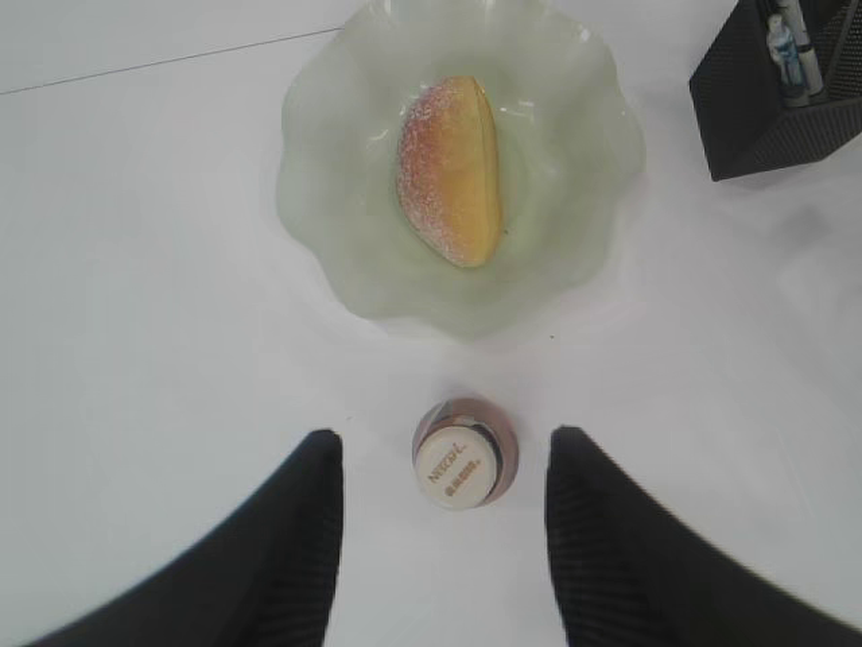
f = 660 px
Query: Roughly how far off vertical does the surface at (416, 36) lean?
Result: 39°
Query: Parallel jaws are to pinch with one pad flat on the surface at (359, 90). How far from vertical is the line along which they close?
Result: 55°
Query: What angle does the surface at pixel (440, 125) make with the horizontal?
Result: 9°
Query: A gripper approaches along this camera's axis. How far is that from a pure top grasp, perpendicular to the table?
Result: 9°
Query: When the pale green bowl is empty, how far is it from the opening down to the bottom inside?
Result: 2.0 in
